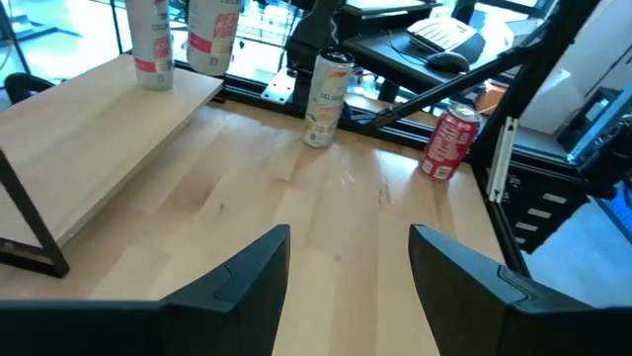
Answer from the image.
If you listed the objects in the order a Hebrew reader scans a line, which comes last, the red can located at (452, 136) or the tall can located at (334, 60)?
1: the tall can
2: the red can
1: the tall can
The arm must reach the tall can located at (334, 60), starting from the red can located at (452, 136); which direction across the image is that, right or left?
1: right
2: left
2: left
